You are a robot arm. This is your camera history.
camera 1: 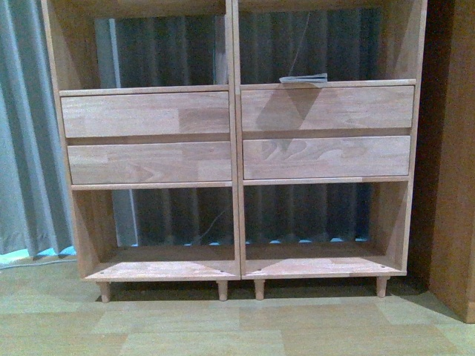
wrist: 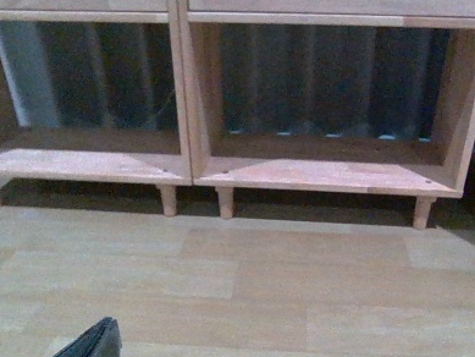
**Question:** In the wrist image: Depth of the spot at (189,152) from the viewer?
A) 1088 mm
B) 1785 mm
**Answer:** A

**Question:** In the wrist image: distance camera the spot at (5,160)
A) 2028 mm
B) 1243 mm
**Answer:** B

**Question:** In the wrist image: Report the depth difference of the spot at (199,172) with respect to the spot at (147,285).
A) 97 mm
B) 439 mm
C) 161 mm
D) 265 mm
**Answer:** C

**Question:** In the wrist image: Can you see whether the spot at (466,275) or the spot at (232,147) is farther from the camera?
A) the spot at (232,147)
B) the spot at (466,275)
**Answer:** A

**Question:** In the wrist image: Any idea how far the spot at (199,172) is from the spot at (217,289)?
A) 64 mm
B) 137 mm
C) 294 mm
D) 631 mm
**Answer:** C

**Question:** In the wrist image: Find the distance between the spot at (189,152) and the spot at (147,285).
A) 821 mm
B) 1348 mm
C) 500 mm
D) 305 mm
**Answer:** D

